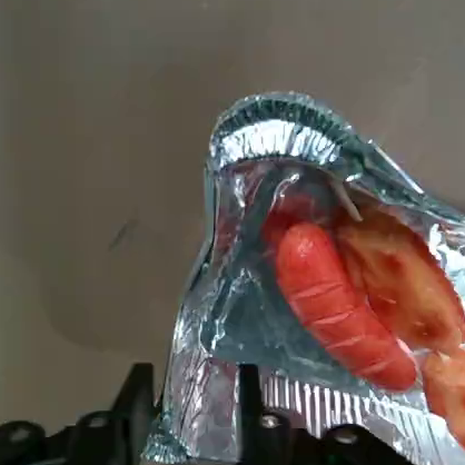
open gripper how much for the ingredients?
0.027m
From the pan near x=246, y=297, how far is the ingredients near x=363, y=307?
0.049m
